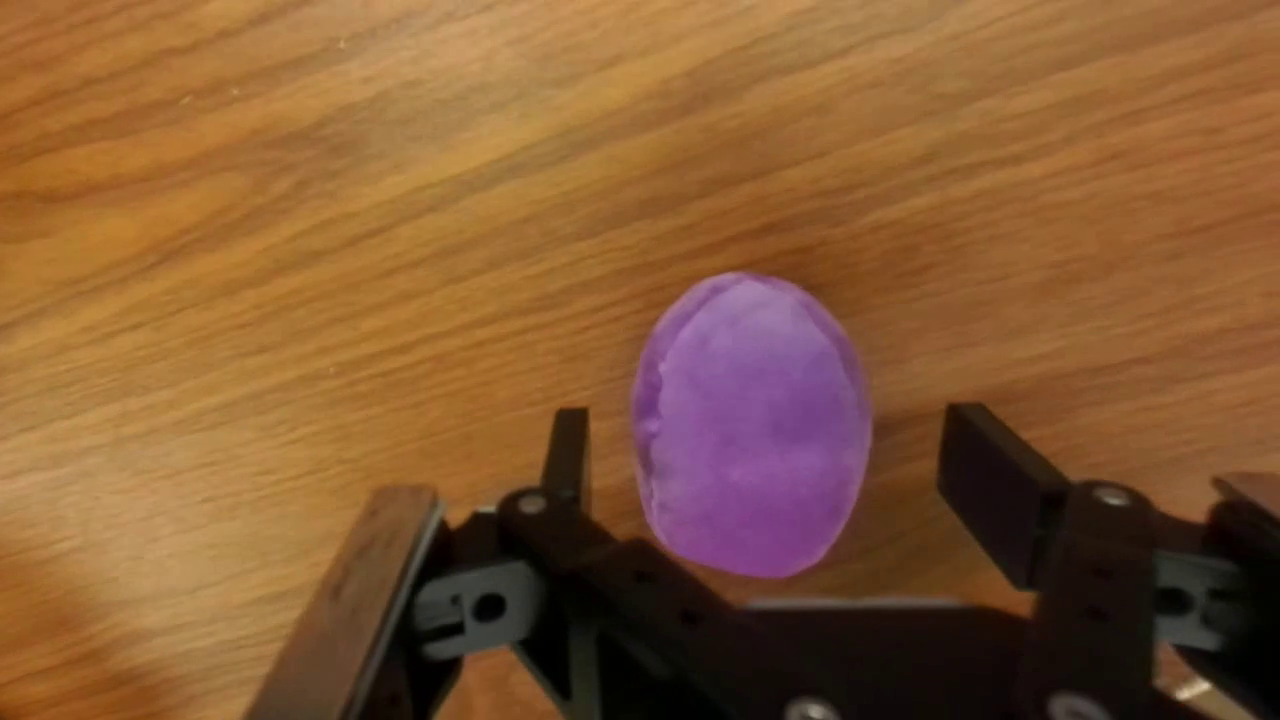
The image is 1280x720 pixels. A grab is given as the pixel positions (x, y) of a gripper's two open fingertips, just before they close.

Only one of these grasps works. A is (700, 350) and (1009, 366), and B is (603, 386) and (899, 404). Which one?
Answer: B

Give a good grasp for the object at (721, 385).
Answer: [[600, 391], [901, 412]]

